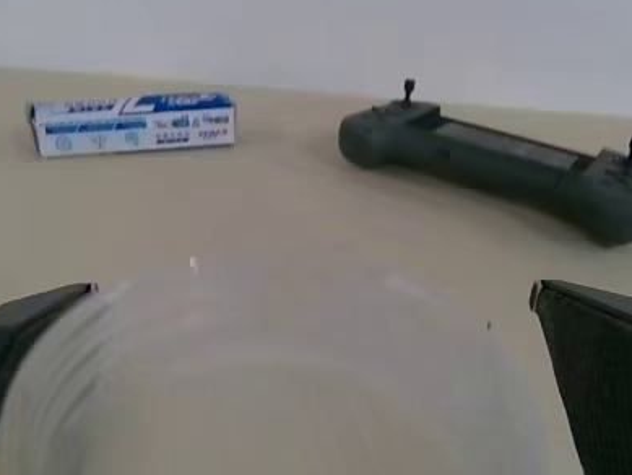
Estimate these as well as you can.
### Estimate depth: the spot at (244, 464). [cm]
23.3

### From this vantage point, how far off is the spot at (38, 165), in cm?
46.8

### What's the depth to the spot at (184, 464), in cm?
23.0

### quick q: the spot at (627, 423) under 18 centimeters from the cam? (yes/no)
Yes.

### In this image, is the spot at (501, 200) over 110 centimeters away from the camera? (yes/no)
No.

